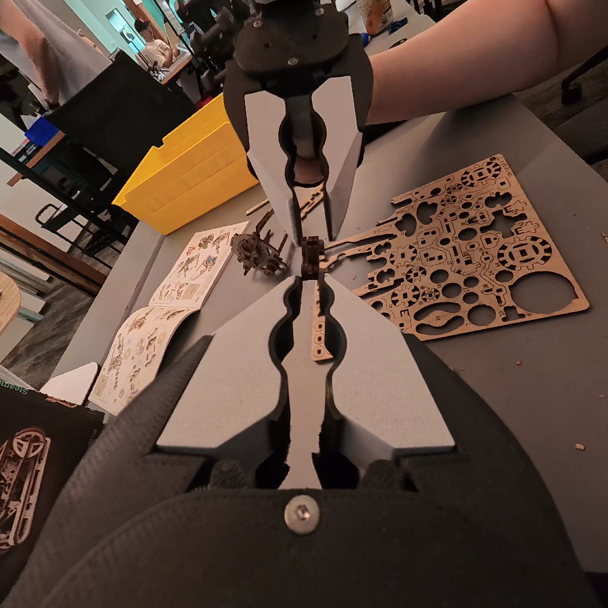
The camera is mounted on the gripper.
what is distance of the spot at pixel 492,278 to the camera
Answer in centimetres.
approximately 20.4 centimetres
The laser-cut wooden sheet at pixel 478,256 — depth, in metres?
approximately 0.218 metres
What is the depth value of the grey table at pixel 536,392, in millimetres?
approximately 159 millimetres
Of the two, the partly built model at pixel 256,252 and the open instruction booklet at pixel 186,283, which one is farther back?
the open instruction booklet
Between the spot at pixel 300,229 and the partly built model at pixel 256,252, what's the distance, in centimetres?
approximately 15.8 centimetres
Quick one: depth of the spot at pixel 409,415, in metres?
approximately 0.070 metres
